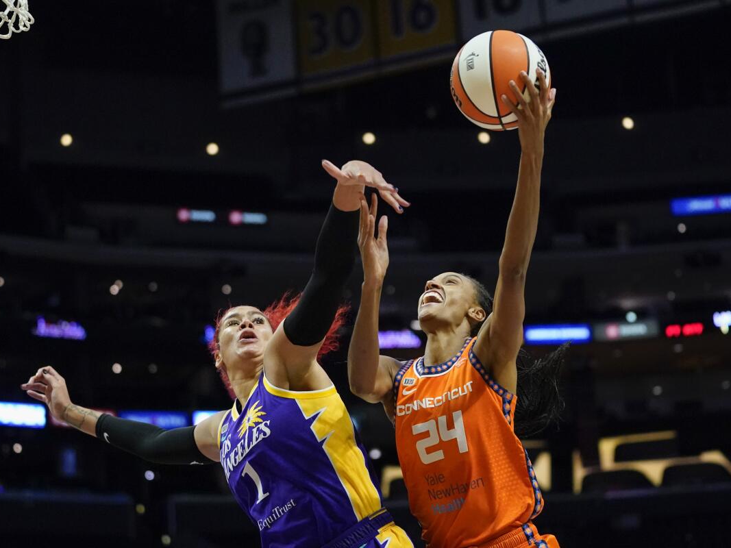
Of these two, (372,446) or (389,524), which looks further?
(372,446)

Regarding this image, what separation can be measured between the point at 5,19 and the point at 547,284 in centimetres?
2275

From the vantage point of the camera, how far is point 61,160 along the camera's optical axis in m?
24.6

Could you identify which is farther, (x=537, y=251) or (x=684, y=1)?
(x=537, y=251)

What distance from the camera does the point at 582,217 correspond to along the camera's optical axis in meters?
26.8

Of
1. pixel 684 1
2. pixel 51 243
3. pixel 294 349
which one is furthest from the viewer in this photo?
pixel 51 243

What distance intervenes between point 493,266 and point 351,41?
12.4 m

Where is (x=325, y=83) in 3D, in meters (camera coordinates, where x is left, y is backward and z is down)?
(0.52, -13.25, -2.47)

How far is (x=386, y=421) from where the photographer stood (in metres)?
27.0

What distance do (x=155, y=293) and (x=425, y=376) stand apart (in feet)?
73.3

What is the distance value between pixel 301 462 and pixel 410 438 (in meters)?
0.61

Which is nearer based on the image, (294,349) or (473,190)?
(294,349)

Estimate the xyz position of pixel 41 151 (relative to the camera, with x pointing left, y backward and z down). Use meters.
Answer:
(7.76, -24.46, -2.94)

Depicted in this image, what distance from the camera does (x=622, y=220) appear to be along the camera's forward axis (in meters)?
26.6

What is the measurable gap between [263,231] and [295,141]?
2.44 m

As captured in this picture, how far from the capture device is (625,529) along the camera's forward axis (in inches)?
776

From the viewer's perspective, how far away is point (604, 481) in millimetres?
21254

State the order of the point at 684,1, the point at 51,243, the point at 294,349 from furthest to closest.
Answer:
the point at 51,243 > the point at 684,1 > the point at 294,349

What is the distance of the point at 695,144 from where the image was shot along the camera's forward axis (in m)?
26.9

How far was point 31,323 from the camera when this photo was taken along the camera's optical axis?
21876mm

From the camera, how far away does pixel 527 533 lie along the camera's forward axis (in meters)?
4.13

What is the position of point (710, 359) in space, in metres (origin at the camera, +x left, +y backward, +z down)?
(-9.31, -27.51, 2.30)

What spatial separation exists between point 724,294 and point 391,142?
382 inches
